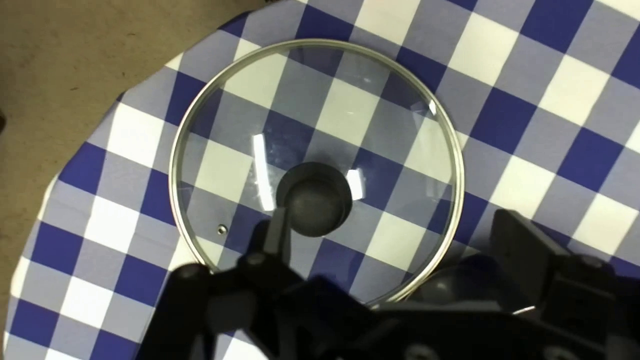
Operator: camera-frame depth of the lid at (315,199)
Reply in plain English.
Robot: Looking through the camera, the lid at (315,199) is about 263 mm away.
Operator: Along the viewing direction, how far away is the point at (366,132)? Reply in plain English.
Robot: The range from the camera to the point at (366,132) is 310 mm.
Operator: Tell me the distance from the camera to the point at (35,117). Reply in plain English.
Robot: The camera sees the point at (35,117) at a depth of 1127 mm.
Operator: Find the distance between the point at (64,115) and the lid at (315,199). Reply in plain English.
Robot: The point at (64,115) and the lid at (315,199) sit about 1183 mm from each other.
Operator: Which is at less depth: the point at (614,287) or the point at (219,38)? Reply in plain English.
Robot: In the comparison between the point at (614,287) and the point at (219,38), the closer to the camera is the point at (614,287).
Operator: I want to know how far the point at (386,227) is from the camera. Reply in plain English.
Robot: From the lens, the point at (386,227) is about 328 mm away.
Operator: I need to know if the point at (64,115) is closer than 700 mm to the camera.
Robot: No.
